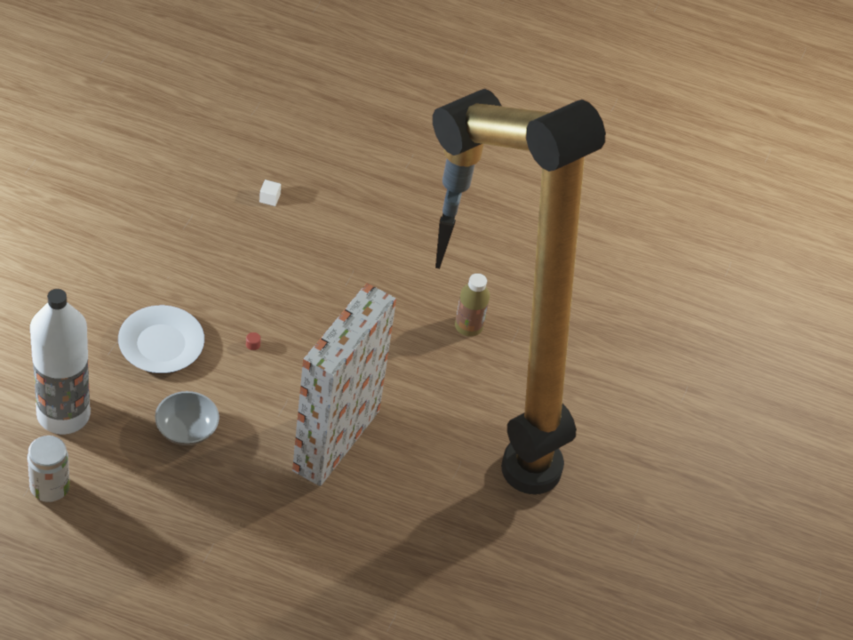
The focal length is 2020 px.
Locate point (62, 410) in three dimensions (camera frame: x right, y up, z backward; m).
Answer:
(-0.596, -0.148, -3.308)

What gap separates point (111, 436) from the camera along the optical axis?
3368mm

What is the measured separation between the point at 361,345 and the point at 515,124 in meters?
0.46

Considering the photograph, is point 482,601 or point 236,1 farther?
point 236,1

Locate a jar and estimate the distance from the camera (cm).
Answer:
(48, 468), 320.0 cm

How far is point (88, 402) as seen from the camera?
3.35 m

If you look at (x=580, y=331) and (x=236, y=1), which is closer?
(x=580, y=331)

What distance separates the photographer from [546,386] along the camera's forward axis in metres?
3.21

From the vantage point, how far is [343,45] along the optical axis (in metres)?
4.01

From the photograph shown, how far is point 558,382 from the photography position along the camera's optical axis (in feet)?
10.54

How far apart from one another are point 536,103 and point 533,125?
3.618 ft

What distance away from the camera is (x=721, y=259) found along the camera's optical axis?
3.76 meters

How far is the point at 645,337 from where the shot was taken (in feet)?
11.89

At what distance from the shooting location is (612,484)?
3.42 metres

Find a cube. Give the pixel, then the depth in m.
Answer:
[270, 193], 3.703 m

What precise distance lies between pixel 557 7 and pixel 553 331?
1.22 metres

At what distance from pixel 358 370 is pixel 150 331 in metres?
0.47

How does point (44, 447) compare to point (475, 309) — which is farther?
point (475, 309)

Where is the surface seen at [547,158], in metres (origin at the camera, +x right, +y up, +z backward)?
(0.173, 0.230, -2.878)
